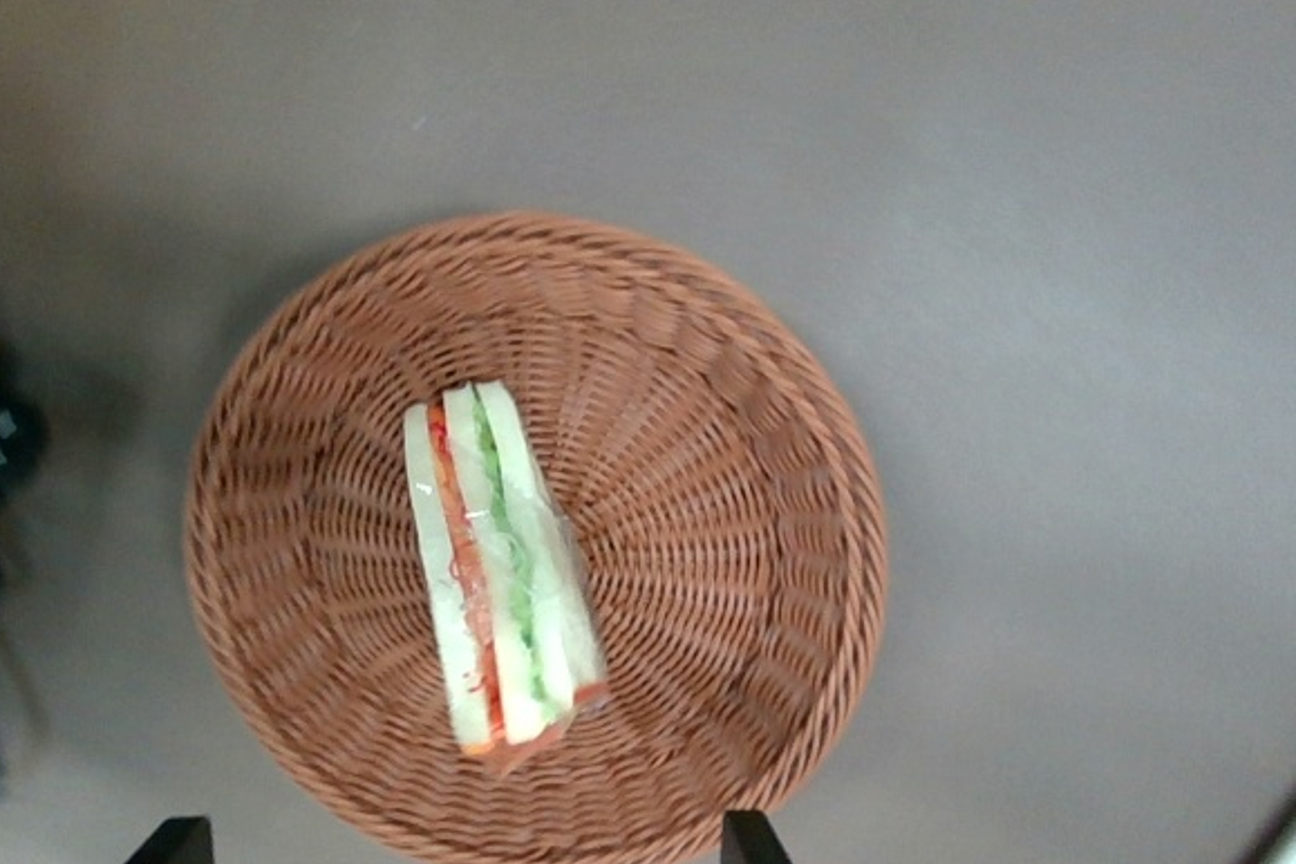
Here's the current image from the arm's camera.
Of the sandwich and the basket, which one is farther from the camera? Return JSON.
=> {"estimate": "basket"}
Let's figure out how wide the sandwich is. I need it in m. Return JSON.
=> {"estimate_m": 0.058}
